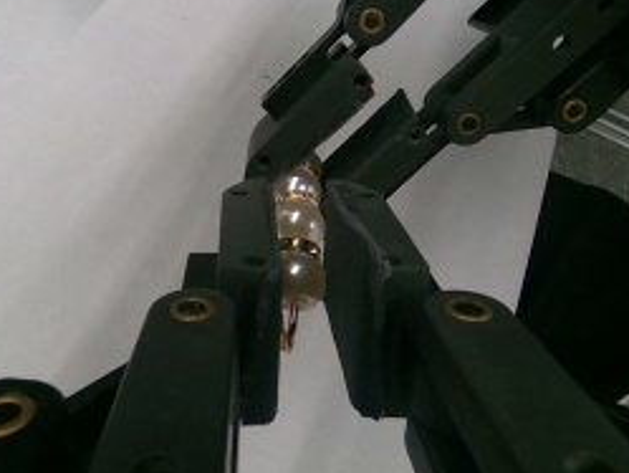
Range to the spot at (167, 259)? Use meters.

Approximately 0.183 meters.

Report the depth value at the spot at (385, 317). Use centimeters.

8.3 centimeters, roughly.

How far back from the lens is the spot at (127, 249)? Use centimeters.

Maybe 18.1 centimeters.

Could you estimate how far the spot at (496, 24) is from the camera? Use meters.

Maybe 0.146 meters.

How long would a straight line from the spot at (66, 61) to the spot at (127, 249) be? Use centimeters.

Just about 8.5 centimeters.

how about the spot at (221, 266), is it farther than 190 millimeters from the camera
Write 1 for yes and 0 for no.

0

